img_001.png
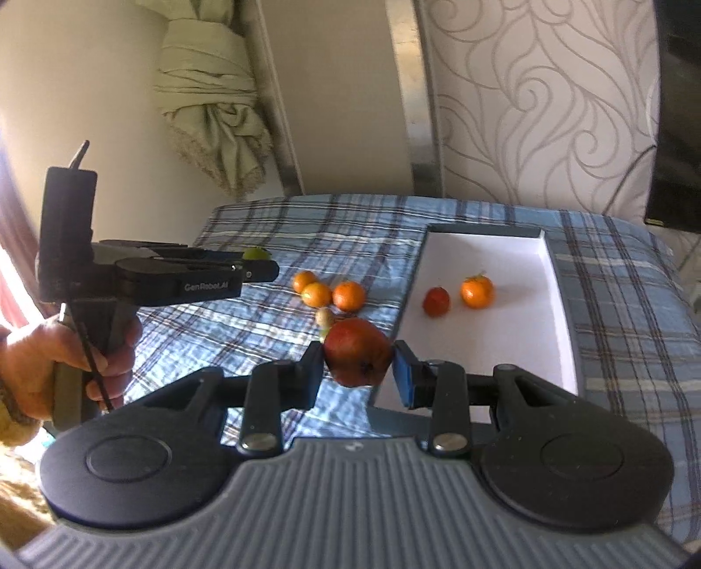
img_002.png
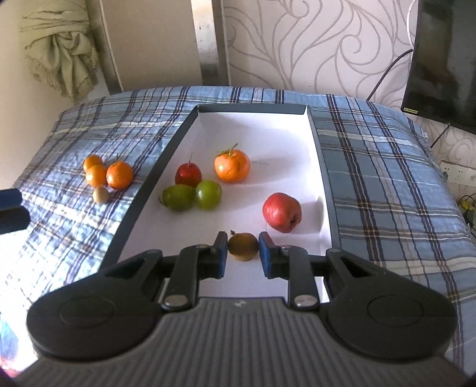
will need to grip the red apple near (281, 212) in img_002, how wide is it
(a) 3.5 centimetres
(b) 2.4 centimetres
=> a
